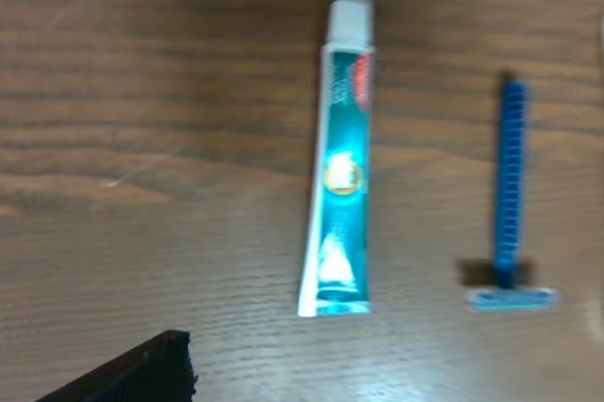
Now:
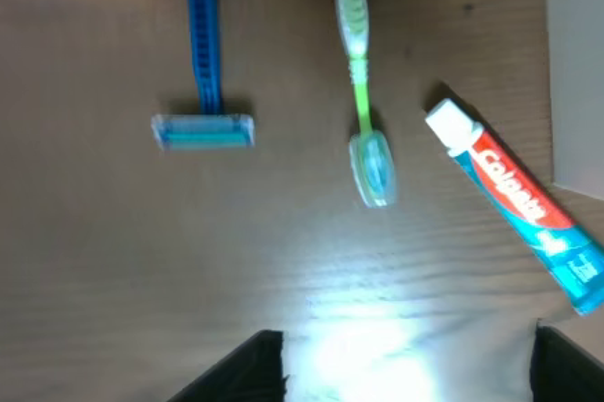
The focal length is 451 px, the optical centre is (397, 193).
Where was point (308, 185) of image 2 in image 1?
[573, 339]
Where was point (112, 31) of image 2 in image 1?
[423, 201]
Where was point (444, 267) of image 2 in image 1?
out of view
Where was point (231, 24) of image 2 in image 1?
[524, 196]
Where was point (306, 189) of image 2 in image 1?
[570, 343]
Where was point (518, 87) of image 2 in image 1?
out of view
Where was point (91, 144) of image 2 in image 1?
[391, 305]
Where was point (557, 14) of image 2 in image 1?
out of view
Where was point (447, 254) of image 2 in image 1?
out of view
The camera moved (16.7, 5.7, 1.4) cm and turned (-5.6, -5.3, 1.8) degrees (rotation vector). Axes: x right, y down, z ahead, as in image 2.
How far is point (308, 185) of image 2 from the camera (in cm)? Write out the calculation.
Same point in image 1: (573, 339)
Lens distortion: small
Corrected for the turn = (573, 339) rotated by (5.6, 5.3, -1.8) degrees = (622, 290)
Disparity in x = 622 - 308 = 314 px
Pixels from centre = 622 - 397 = 225 px
Depth = (focal length * move right - pixels from centre * move ahead) / disparity = (451 * 16.7 - 225 * 1.4) / 314 = (7531.7 - 315) / 314 = 7216.7 / 314 = 23.0 cm
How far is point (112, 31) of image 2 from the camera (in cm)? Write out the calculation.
Same point in image 1: (423, 201)
Lens distortion: small
Corrected for the turn = (423, 201) rotated by (5.6, 5.3, -1.8) degrees = (465, 155)
Disparity in x = 465 - 112 = 353 px
Pixels from centre = 465 - 397 = 68 px
Depth = (focal length * move right - pixels from centre * move ahead) / disparity = (451 * 16.7 - 68 * 1.4) / 353 = (7531.7 - 95.2) / 353 = 7436.5 / 353 = 21.1 cm
